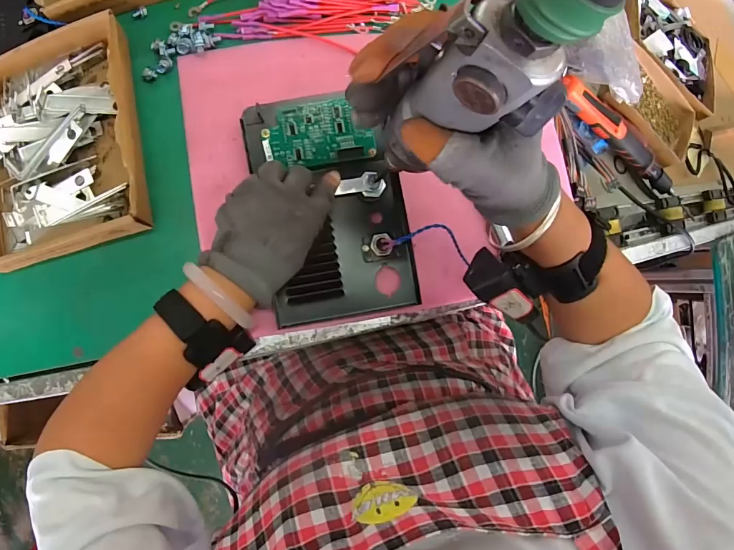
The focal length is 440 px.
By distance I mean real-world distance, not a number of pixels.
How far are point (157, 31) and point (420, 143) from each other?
35.7 centimetres

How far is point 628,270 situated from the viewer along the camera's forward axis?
27.6 cm

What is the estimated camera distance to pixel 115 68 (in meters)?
0.307

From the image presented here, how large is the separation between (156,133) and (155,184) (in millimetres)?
51

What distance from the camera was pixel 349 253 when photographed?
15.11 inches

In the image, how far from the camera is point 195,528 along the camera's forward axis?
28.0 centimetres

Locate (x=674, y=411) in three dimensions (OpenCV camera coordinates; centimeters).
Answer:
(18.4, 7.5, 20.3)

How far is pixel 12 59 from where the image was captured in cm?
28.5

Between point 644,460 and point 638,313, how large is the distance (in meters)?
0.137

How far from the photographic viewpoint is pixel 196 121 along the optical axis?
14.65 inches

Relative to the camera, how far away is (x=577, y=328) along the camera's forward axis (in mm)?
304

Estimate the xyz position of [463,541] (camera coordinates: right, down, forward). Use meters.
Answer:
(0.060, 0.148, 0.212)

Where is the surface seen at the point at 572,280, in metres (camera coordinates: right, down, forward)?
(0.136, 0.002, 0.269)

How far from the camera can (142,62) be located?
1.187 feet

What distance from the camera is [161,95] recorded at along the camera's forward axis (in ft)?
1.199
